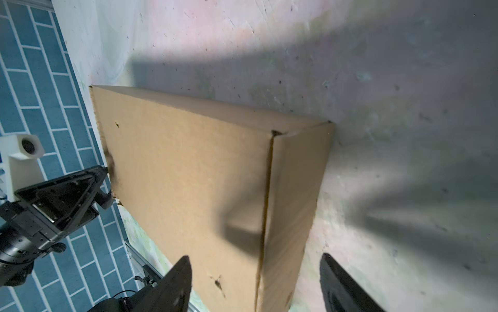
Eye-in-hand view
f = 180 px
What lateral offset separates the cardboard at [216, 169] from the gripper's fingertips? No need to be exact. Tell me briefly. Roughly 2 centimeters left for the cardboard at [216, 169].
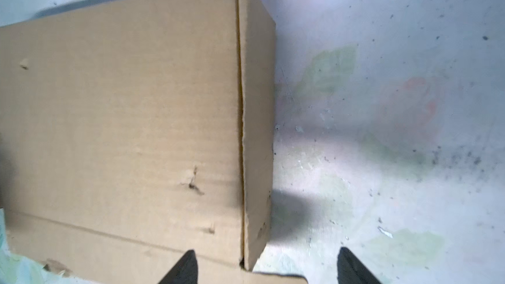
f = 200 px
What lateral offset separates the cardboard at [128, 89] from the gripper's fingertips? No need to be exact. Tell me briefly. Roughly 9 centimeters left for the cardboard at [128, 89].
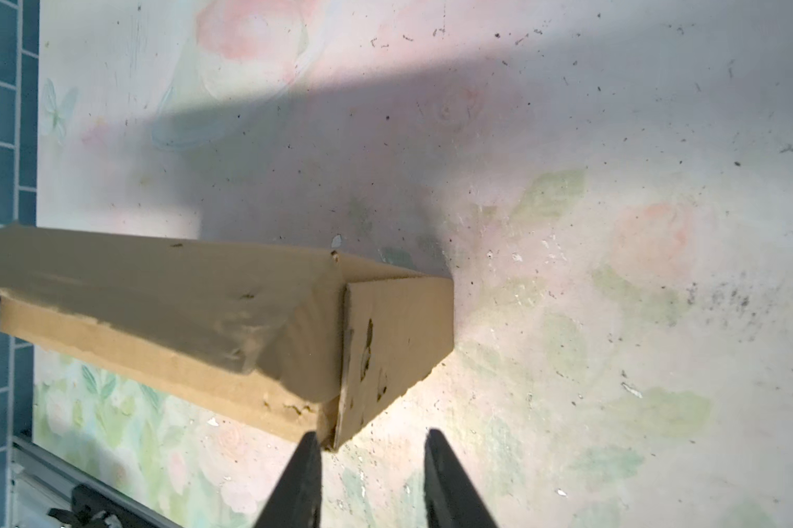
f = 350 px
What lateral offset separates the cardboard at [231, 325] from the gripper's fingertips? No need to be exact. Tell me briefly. Roughly 4 centimeters left for the cardboard at [231, 325].
